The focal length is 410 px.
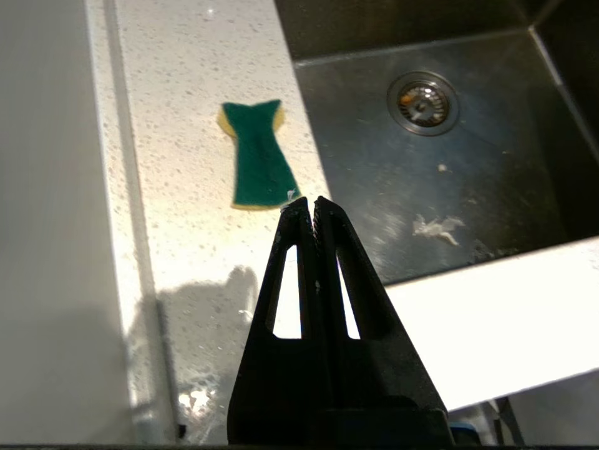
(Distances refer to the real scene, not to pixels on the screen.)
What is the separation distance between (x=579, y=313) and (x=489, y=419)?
2.275 ft

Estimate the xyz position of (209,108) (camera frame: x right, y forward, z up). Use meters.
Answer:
(-0.074, 0.330, 0.095)

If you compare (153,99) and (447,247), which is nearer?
(153,99)

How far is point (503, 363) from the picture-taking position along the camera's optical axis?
31.7 cm

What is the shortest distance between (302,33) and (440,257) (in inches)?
14.32

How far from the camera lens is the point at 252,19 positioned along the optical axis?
0.369 meters

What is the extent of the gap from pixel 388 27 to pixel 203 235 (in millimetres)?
486

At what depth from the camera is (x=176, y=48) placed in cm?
34.5

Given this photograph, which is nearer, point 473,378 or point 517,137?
point 473,378

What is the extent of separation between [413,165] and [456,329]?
1.090 ft

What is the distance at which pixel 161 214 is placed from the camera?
0.294 meters

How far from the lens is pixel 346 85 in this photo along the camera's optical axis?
2.080 feet

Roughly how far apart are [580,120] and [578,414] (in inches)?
22.91

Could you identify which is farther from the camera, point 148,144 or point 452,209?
point 452,209

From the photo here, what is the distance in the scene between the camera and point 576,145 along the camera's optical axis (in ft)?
2.108

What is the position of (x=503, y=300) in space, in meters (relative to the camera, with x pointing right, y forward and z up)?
(0.163, 0.333, -0.060)

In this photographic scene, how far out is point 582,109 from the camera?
26.08 inches

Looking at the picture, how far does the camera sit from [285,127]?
13.14 inches

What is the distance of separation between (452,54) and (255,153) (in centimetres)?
51.5

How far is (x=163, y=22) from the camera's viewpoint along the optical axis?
35.3 cm

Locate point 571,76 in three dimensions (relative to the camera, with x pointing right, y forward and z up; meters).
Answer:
(0.432, 0.671, 0.236)
